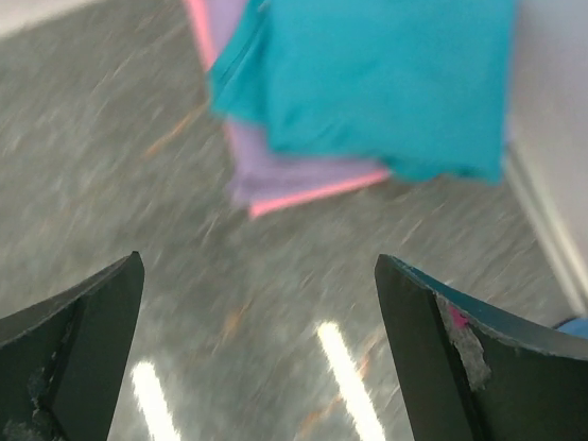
[request] Measure the sideways offset of the teal cloth at (362,53) from the jaws. Report lengths in cm. Roughly is fine.
[reply] 8 cm to the right
[request] Approach-axis distance from fingertips to the teal cloth at (362,53), please. Report lengths in cm. Roughly is fine.
[reply] 20 cm
